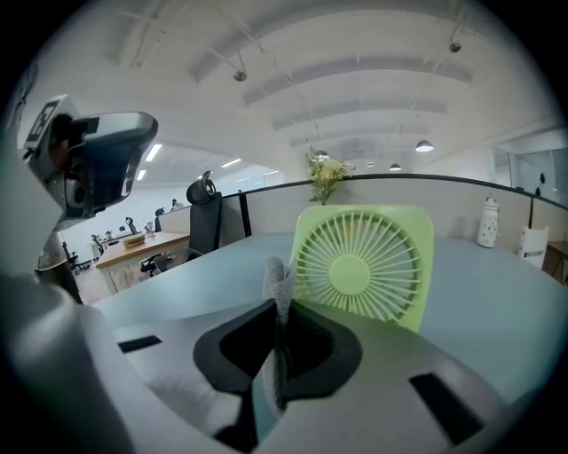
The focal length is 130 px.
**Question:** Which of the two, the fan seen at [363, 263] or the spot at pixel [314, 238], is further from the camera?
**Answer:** the spot at pixel [314, 238]

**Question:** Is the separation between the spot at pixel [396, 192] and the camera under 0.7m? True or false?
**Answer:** true

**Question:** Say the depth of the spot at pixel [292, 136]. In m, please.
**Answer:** 4.216m

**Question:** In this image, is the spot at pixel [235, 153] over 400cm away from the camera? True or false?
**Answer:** false

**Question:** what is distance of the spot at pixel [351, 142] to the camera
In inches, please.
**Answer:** 169.5in

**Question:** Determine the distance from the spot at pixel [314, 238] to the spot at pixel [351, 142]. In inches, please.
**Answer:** 237.2in

